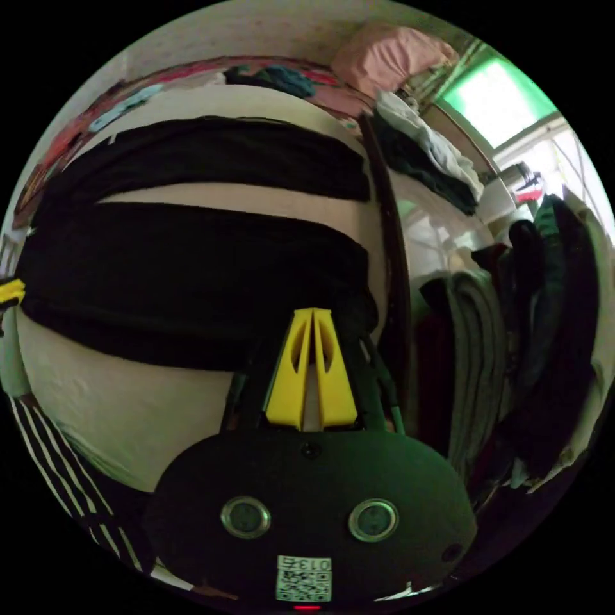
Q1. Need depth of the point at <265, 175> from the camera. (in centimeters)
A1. 26.5

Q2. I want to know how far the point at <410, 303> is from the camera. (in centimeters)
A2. 25.3

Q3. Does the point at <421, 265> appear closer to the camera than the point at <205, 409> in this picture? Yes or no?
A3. No.

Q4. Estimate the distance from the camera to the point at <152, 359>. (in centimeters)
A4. 19.1

